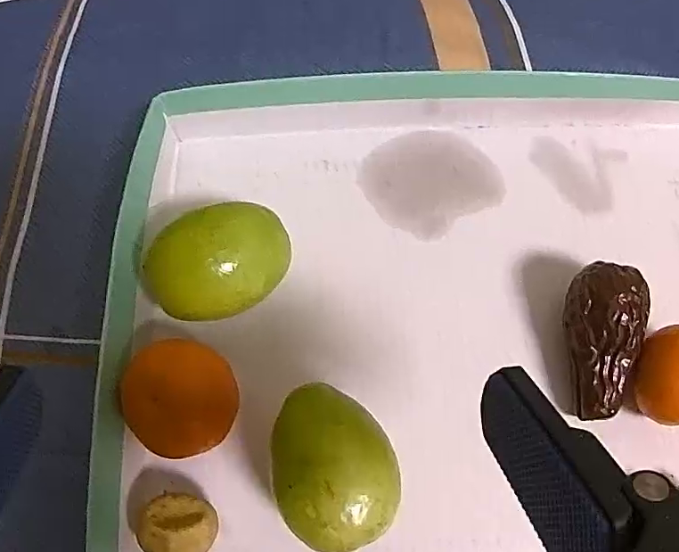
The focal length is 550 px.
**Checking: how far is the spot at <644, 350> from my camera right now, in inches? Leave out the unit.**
7

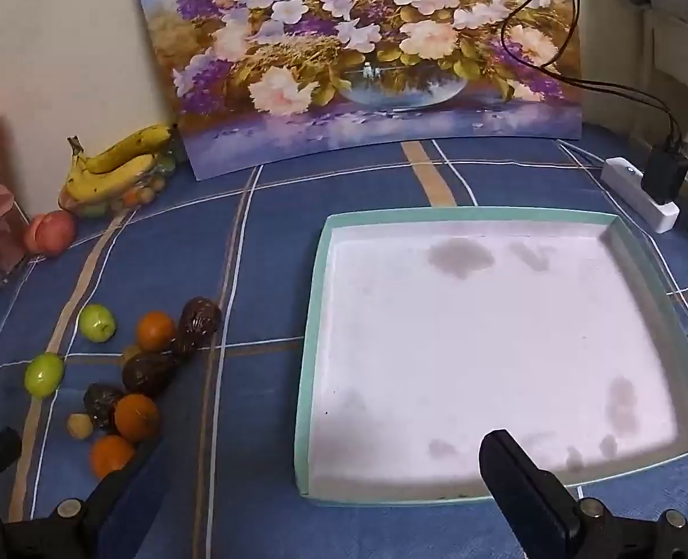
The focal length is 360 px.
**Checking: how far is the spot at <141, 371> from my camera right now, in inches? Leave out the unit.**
9

